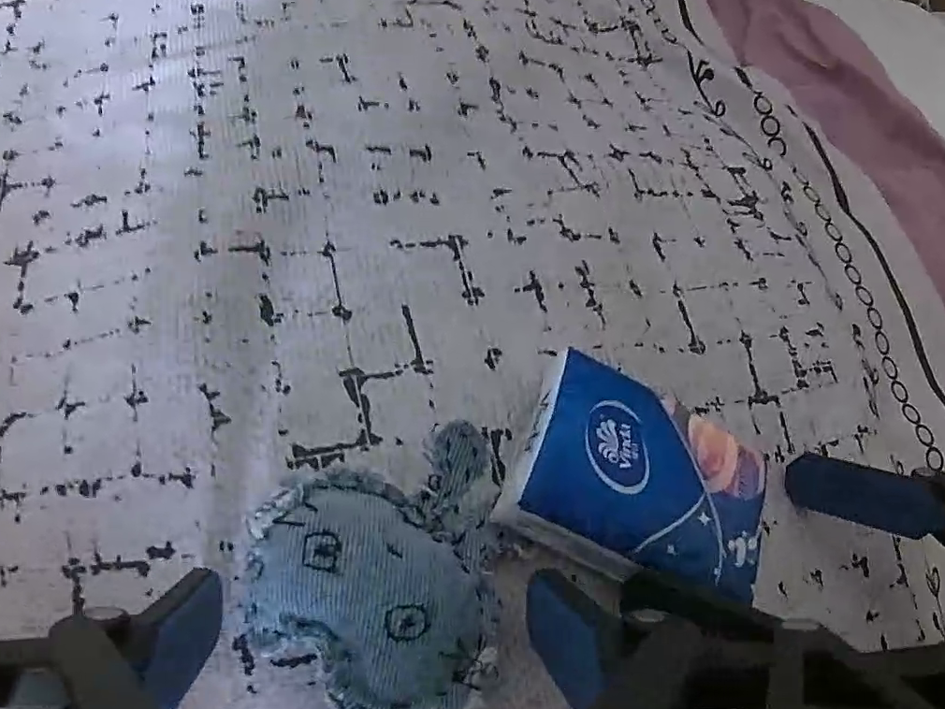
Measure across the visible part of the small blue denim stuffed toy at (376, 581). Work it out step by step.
Actual span ≈ 5.7 cm
Opposite edges: (244, 602), (485, 564)
Span in the image = √((485 − 244)² + (602 − 564)²) = 244 px
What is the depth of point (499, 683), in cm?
15.9
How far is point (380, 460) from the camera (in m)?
0.18
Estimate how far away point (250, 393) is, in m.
0.19
